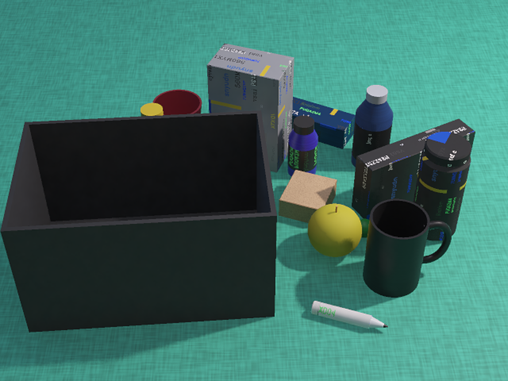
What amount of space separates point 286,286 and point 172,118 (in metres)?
0.259

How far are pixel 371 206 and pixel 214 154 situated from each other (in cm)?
22.8

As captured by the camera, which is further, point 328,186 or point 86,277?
point 328,186

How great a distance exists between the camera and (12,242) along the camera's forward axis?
0.894m

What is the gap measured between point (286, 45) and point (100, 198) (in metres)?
0.542

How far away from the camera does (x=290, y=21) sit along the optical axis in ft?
5.126

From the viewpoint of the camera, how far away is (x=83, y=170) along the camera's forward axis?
1.083 m

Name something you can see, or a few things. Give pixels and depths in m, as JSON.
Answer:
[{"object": "marker", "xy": [345, 315], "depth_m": 0.993}, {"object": "bottle", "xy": [302, 146], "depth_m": 1.168}]

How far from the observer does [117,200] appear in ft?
3.681

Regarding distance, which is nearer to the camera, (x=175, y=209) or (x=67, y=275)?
(x=67, y=275)

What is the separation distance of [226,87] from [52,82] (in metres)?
0.398

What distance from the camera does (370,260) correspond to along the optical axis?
101.9 cm

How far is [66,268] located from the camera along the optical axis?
0.927m

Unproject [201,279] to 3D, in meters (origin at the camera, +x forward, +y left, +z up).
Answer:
(0.957, 0.062, -0.105)

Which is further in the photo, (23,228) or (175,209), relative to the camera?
(175,209)

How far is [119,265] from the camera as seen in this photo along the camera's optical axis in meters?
0.930

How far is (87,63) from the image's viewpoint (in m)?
1.453

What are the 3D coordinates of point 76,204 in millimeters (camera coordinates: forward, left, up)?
(1121, 243, -19)
